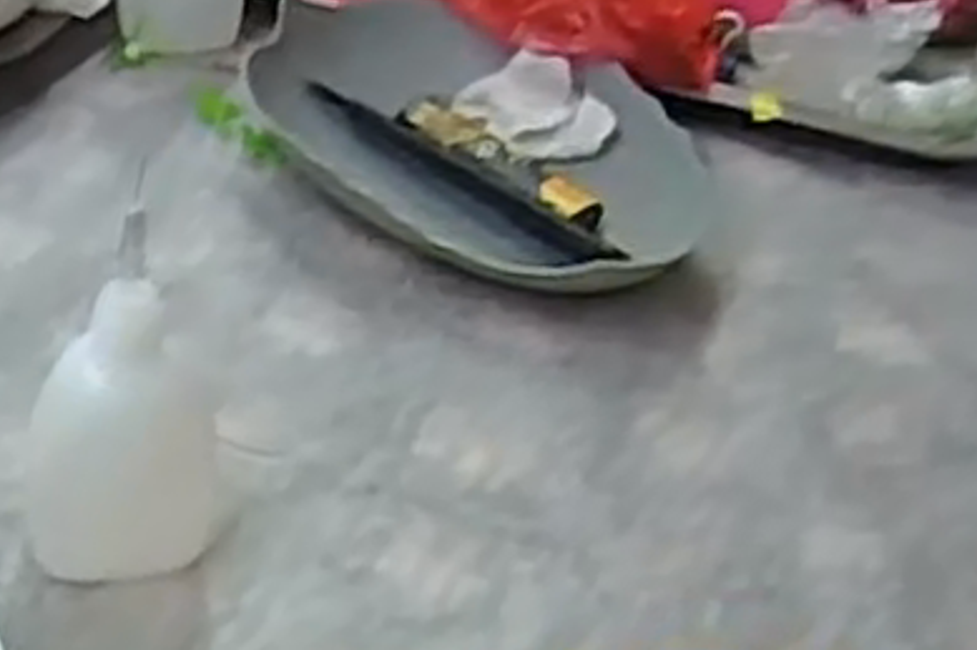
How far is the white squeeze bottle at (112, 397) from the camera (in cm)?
42.5
